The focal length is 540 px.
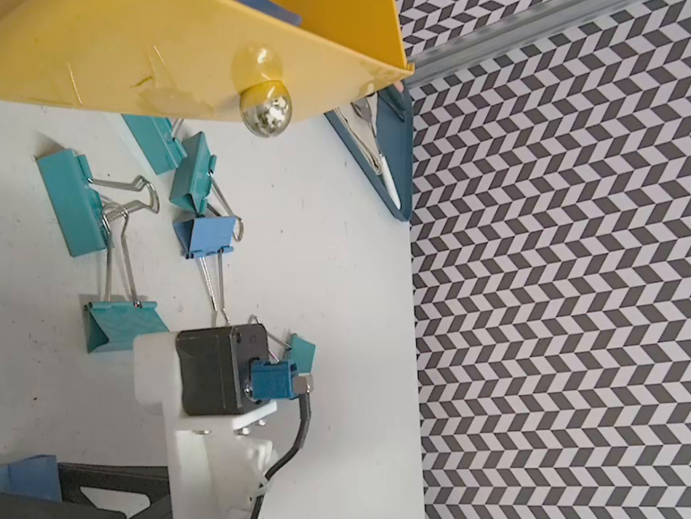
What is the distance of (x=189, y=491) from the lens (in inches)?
7.29

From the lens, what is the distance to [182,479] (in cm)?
18.4

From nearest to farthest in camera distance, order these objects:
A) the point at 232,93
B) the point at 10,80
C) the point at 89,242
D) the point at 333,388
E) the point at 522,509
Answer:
the point at 10,80
the point at 232,93
the point at 89,242
the point at 333,388
the point at 522,509

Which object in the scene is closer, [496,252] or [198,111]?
[198,111]

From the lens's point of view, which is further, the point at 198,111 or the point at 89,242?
the point at 89,242

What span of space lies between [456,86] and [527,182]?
0.625 feet

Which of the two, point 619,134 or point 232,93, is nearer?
point 232,93

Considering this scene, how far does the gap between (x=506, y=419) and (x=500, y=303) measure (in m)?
0.166

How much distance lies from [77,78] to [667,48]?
0.864m

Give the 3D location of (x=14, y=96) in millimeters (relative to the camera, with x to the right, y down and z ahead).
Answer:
(-112, -50, 182)

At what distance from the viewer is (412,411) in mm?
777

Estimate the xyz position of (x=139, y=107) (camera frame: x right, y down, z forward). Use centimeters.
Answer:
(-8.5, -5.7, 22.8)

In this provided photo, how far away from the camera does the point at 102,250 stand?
0.309 metres

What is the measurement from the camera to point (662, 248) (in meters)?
0.803

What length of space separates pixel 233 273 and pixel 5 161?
7.75 inches

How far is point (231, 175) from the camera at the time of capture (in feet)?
1.532

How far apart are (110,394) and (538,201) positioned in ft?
2.391

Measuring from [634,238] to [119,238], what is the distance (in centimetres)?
72.0

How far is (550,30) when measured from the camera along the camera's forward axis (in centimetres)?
90.2

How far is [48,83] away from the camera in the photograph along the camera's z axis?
0.593 feet

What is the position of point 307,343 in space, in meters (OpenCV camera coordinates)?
(-0.035, 0.078, 0.509)

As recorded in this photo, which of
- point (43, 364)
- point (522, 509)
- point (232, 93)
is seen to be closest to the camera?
point (232, 93)
